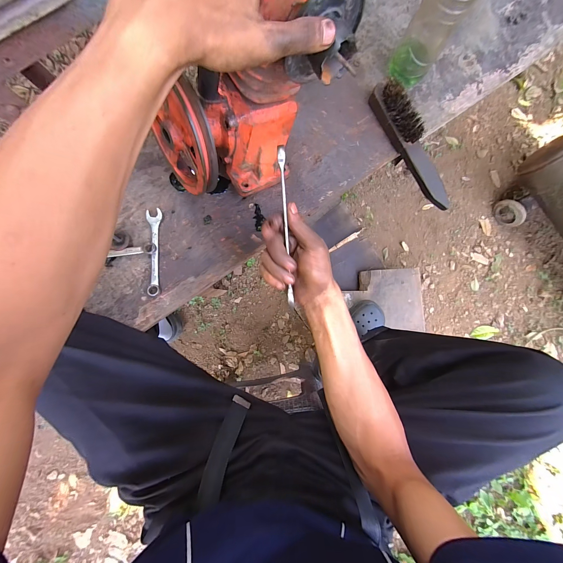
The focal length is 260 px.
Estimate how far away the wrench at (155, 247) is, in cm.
42.0
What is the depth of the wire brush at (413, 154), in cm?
42.6
